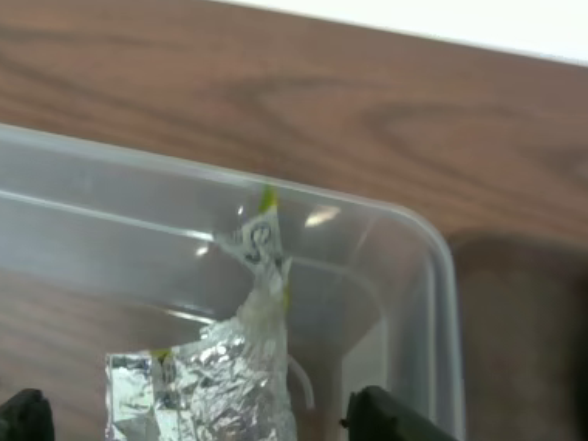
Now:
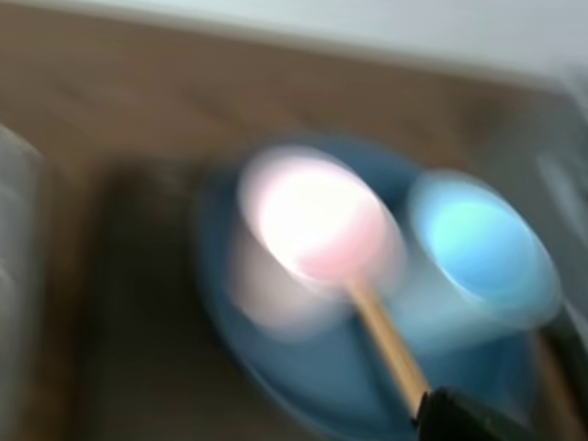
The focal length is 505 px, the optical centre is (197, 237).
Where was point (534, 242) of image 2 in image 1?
out of view
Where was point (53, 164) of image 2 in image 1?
hidden
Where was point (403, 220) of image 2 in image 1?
out of view
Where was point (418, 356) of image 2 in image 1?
out of view
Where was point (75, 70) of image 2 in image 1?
[399, 118]
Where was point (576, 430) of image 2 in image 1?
out of view
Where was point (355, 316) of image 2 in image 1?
out of view
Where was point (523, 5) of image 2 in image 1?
out of view
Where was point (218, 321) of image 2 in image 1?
out of view
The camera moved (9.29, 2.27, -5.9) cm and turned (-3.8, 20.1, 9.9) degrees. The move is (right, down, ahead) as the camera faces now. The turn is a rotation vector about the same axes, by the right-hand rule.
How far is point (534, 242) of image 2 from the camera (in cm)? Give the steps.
Same point in image 1: out of view, so can't triangulate
Depth by eye ≈ 27.9 cm
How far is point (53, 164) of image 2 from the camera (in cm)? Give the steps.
Same point in image 1: hidden, so can't triangulate
Depth by eye ≈ 34.3 cm
